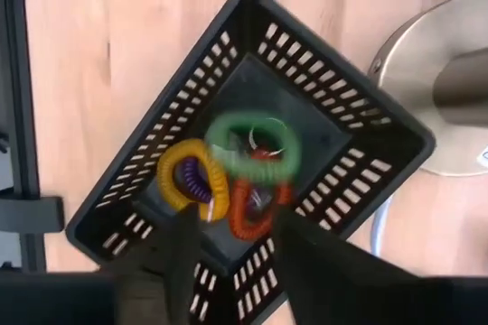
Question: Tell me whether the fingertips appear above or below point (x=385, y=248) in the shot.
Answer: above

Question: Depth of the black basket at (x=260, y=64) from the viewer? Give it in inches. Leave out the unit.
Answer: 7.0

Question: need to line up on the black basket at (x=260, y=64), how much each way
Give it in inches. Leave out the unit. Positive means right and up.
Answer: (0.7, 2.0)

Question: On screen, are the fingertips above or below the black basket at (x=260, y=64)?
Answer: below

